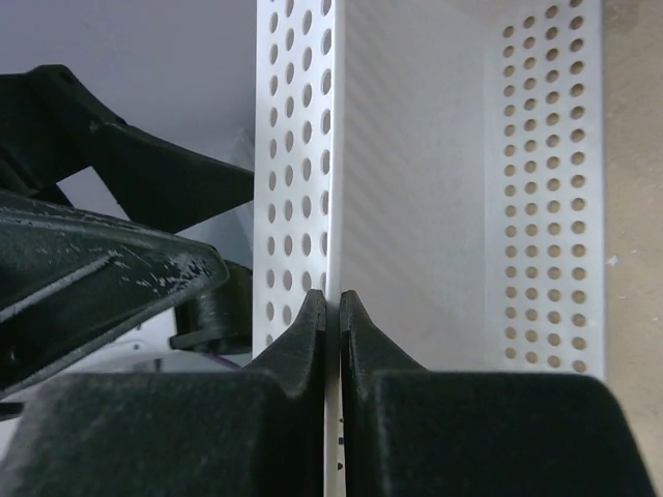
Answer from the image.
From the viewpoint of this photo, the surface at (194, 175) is 21.4 cm away.
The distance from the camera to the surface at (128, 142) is 20.5 cm.
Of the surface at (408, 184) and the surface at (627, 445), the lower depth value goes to the surface at (627, 445).
